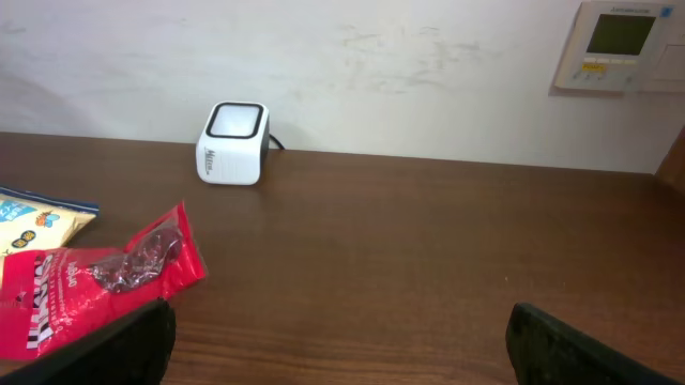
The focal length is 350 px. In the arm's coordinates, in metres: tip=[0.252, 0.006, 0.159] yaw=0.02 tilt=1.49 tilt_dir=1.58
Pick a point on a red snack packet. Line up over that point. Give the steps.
Red snack packet: at (72, 288)
Spot straight below the gripper: below the picture
Offset right in the picture ≈ -0.203 m
Offset up in the picture ≈ 0.133 m
Picture right, in the arm's axes = (cos(yaw), sin(yaw)) = (cos(0.02), sin(0.02)) = (1.000, 0.020)
Picture up, in the arm's axes = (-sin(yaw), cos(yaw)) = (-0.020, 1.000)
Move = offset right * picture right + offset up * picture up = -0.203 * (1.000, 0.020) + 0.133 * (-0.020, 1.000) = (-0.206, 0.129) m
Target = tip + move = (0.252, 0.006) + (-0.206, 0.129) = (0.046, 0.135) m
Length of the move = sqrt((-0.206)^2 + 0.129^2) = 0.243 m
Lined up before the move (within 0.02 m)? 0.243 >= 0.02, so no
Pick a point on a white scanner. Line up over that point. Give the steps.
White scanner: at (231, 149)
Spot straight below the gripper: below the picture
Offset right in the picture ≈ -0.142 m
Offset up in the picture ≈ 0.378 m
Picture right, in the arm's axes = (cos(yaw), sin(yaw)) = (cos(0.02), sin(0.02)) = (1.000, 0.020)
Picture up, in the arm's axes = (-sin(yaw), cos(yaw)) = (-0.020, 1.000)
Move = offset right * picture right + offset up * picture up = -0.142 * (1.000, 0.020) + 0.378 * (-0.020, 1.000) = (-0.150, 0.375) m
Target = tip + move = (0.252, 0.006) + (-0.150, 0.375) = (0.102, 0.381) m
Length of the move = sqrt((-0.150)^2 + 0.375^2) = 0.404 m
Lined up before the move (within 0.02 m)? 0.404 >= 0.02, so no
